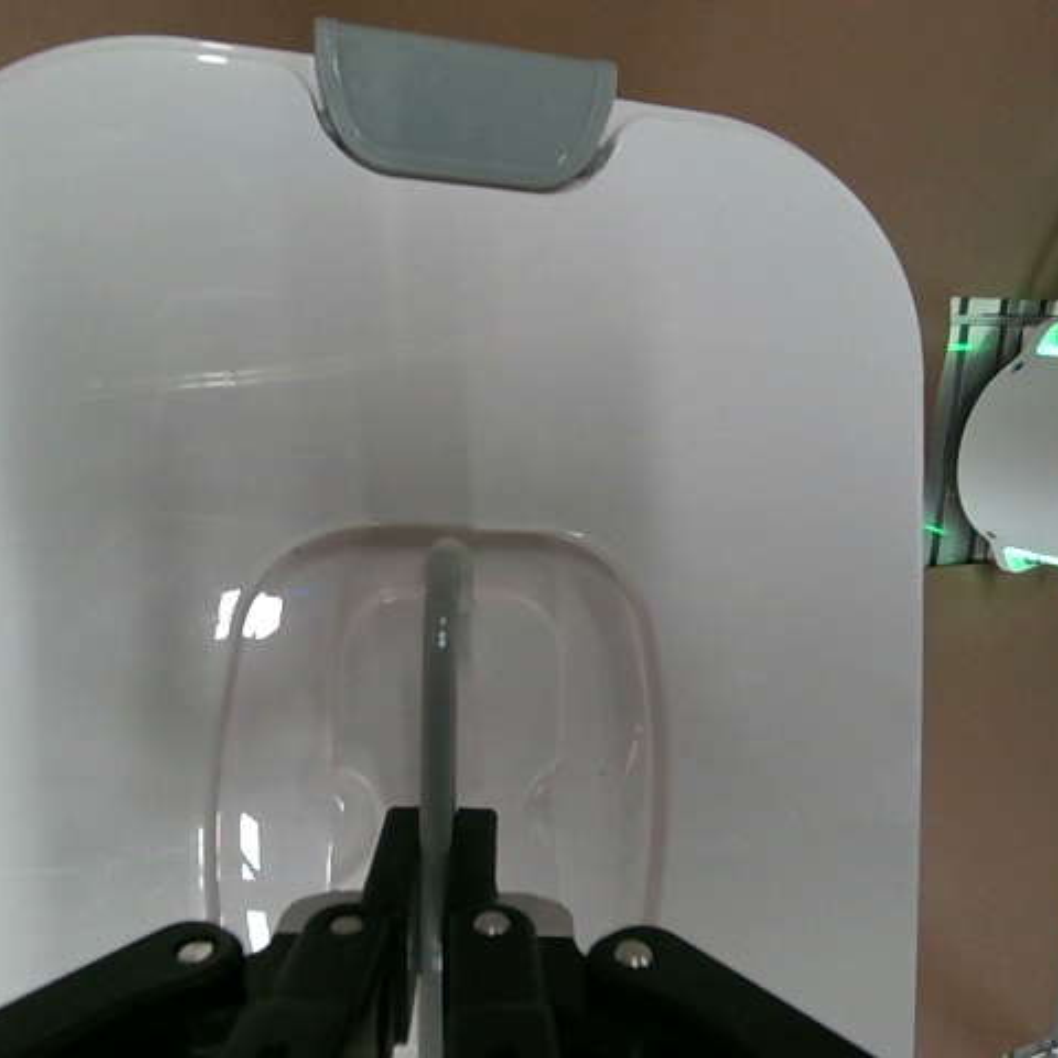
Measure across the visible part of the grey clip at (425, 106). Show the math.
Real size ≈ 6.1 cm
Opposite edges: (323, 91), (602, 134)
Size in pixels = √((602 - 323)² + (134 - 91)²) = 282 px
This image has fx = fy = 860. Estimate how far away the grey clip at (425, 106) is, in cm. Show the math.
Distance = focal length × real size / size in pixels = 860 × 6.1 / 282 = 18.6 cm
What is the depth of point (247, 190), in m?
0.180
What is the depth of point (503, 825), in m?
0.212
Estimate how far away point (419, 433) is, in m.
0.202
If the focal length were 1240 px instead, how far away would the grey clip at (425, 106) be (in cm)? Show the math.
Distance = focal length × real size / size in pixels = 1240 × 6.1 / 282 = 26.8 cm
